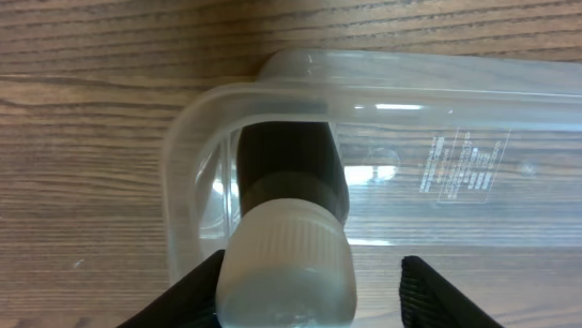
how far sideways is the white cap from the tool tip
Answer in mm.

About 5 mm to the left, I think.

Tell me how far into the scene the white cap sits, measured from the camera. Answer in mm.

The camera is 70 mm from the white cap.

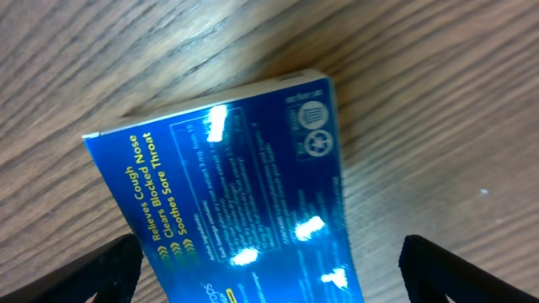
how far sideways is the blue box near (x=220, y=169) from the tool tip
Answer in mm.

About 15 mm to the left, I think.

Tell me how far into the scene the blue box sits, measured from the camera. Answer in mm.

The camera is 91 mm from the blue box.

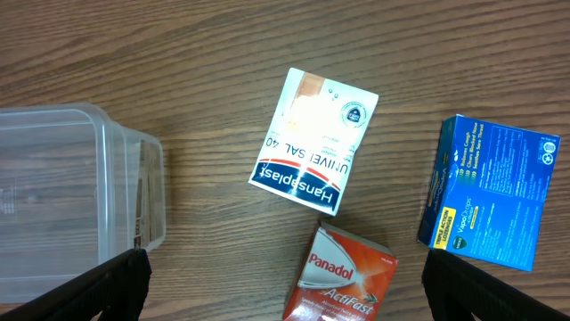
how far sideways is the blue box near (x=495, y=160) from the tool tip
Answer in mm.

About 172 mm to the right, I think.

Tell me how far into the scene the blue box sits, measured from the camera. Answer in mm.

The camera is 233 mm from the blue box.

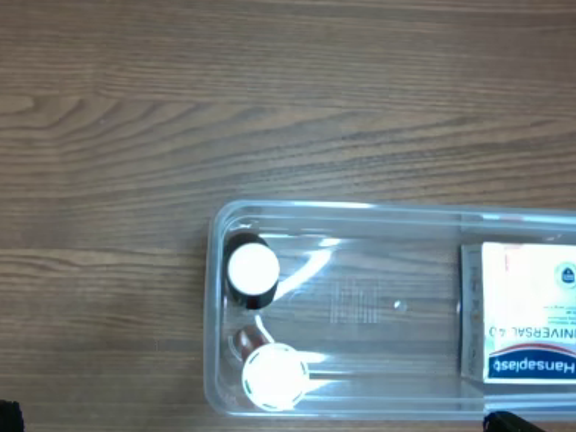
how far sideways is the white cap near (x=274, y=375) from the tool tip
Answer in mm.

About 13 mm to the right, I think.

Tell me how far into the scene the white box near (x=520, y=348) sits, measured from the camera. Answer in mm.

The camera is 355 mm from the white box.

